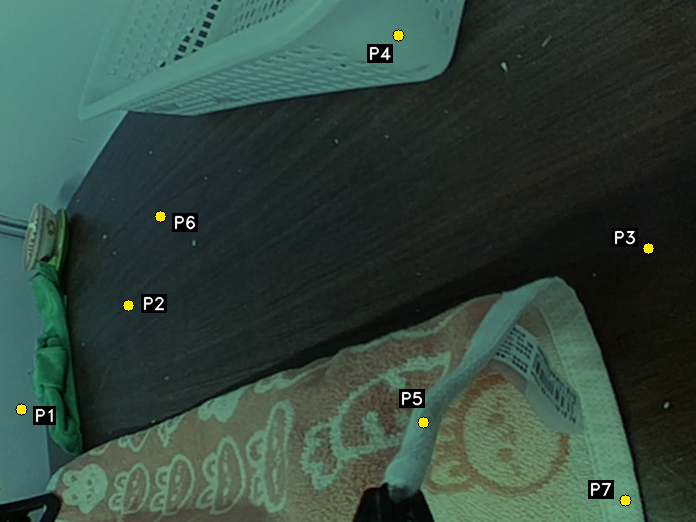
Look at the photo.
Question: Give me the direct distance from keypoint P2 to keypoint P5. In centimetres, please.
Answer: 41.2 centimetres

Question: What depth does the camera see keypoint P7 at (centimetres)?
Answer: 12.6 centimetres

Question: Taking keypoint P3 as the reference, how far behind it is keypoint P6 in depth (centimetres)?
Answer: 27.5 centimetres

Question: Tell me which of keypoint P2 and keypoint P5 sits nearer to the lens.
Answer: keypoint P5

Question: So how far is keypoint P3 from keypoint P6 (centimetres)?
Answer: 39.8 centimetres

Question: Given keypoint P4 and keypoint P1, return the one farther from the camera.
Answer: keypoint P1

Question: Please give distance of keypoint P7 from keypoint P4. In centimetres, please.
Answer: 19.6 centimetres

